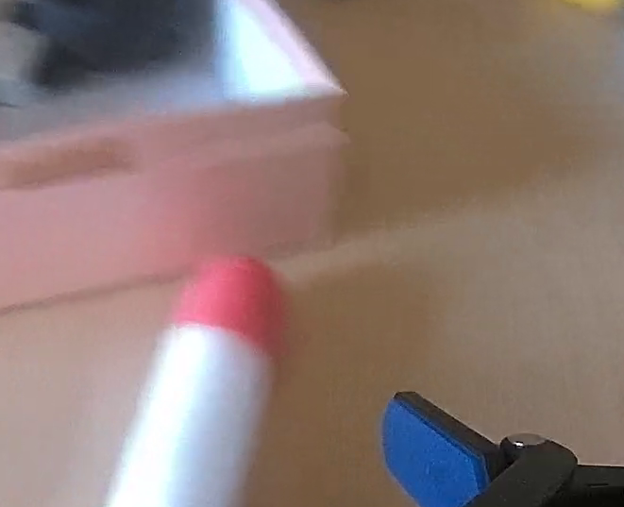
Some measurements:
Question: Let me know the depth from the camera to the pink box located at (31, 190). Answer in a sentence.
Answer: The picture puts the pink box located at (31, 190) at a depth of 19.2 centimetres.

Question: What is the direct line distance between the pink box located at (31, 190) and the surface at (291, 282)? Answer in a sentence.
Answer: The distance from the pink box located at (31, 190) to the surface at (291, 282) is 9.8 centimetres.

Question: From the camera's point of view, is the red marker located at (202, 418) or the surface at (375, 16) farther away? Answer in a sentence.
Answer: Of the surface at (375, 16) and the red marker located at (202, 418), the more distant from the viewpoint is the surface at (375, 16).

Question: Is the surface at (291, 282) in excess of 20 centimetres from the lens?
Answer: Yes.

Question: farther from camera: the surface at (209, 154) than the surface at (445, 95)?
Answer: No.

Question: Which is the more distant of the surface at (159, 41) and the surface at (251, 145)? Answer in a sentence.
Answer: Measured from the camera, the farther of the surface at (159, 41) and the surface at (251, 145) is the surface at (159, 41).

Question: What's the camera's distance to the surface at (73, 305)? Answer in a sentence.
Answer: The surface at (73, 305) appears at a camera distance of 23.0 centimetres.

